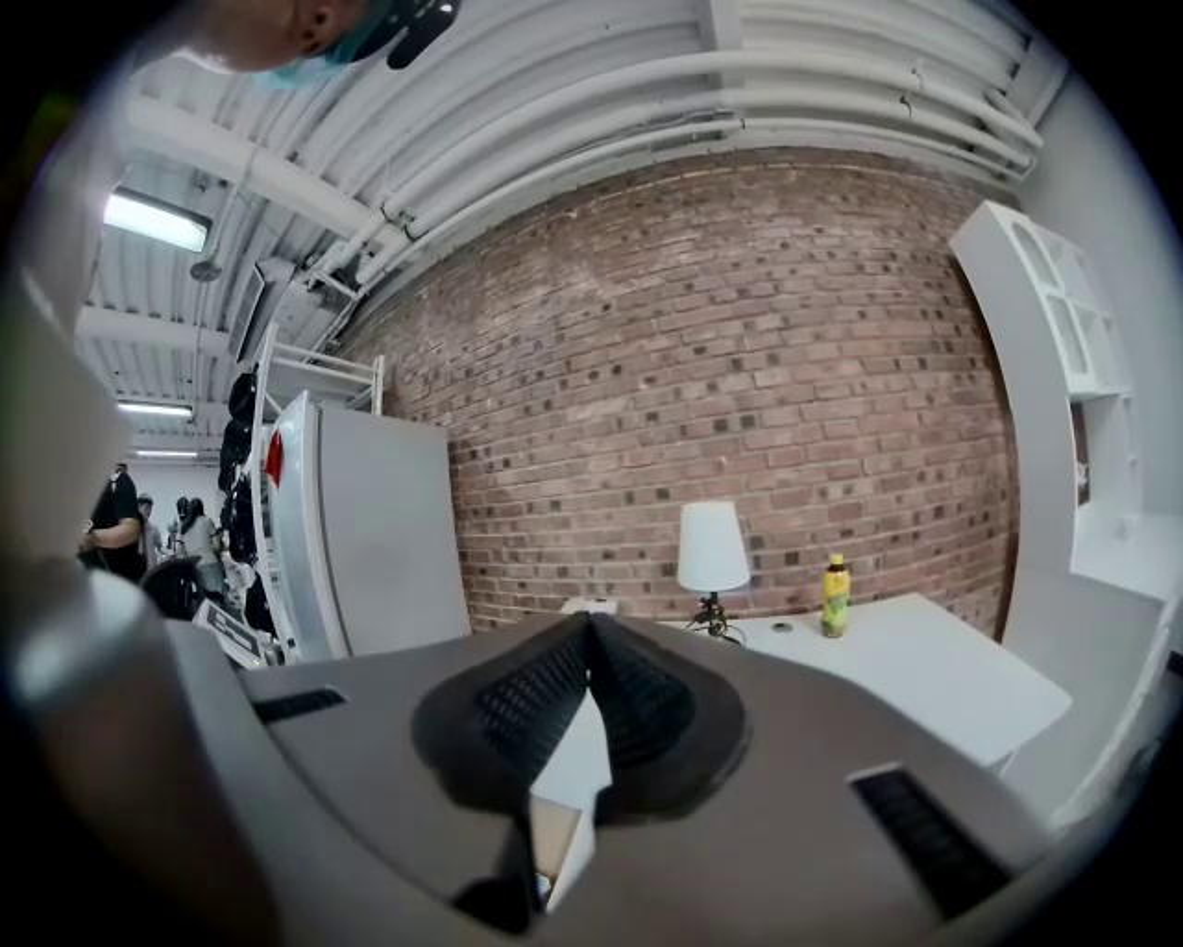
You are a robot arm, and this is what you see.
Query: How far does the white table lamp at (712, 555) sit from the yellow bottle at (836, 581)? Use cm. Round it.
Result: approximately 34 centimeters
